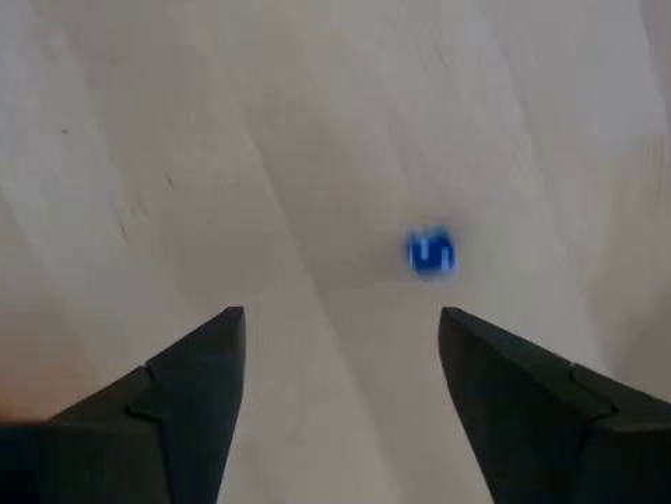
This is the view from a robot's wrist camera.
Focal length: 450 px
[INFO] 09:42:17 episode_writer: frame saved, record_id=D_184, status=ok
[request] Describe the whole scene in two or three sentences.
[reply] A small, shiny blue object sits alone on a pale surface with faint diagonal lines and a few dark marks. Two black fingers reach in from the bottom corners with an open gap between them. The picture is slightly blurry, and there is a dim orange-brown patch at the lower left edge.
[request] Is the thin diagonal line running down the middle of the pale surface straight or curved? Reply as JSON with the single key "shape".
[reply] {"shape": "straight"}
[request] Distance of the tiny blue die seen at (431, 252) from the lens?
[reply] 16.6 centimeters
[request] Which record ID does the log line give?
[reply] D_184
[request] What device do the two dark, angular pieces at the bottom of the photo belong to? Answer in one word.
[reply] Gripper
